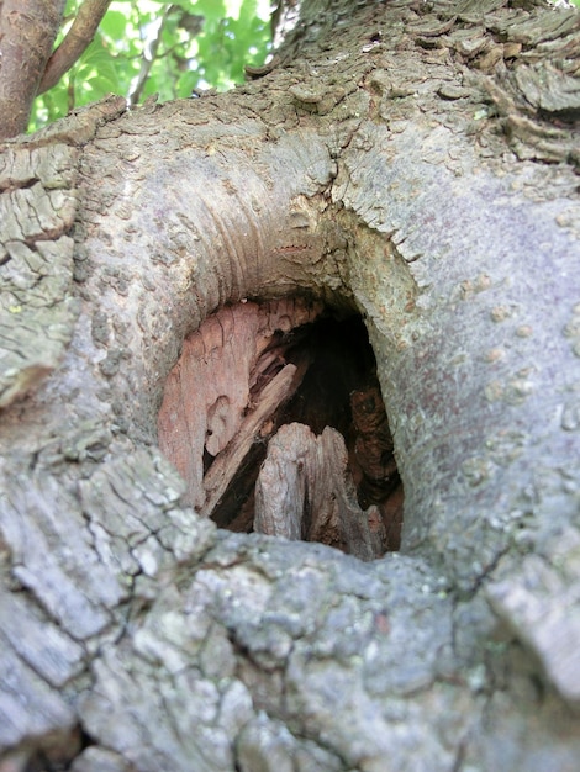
**Judging by the image, how wide do you think the tree cavity opening near [284, 426] is? Measure in metres.**
Somewhere near 0.088m.

